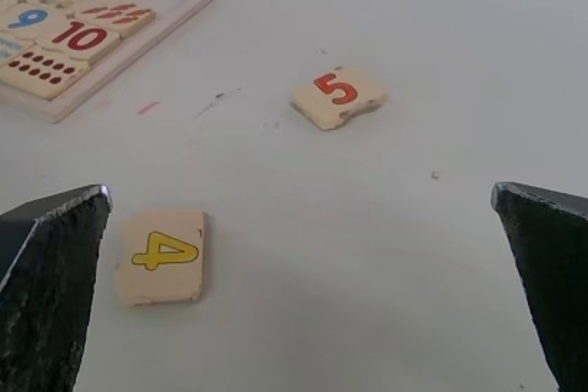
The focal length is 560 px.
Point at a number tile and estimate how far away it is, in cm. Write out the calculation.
Location: (159, 271)
Edges: (123, 258), (203, 258)
Span in the image = 203 − 123 = 80 px
Real span ≈ 2.5 cm
Distance from the camera = focal length × real span / span in the image = 560 × 2.5 / 80 = 17.5 cm
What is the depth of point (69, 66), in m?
0.258
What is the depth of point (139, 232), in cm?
18.5
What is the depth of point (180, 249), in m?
0.178
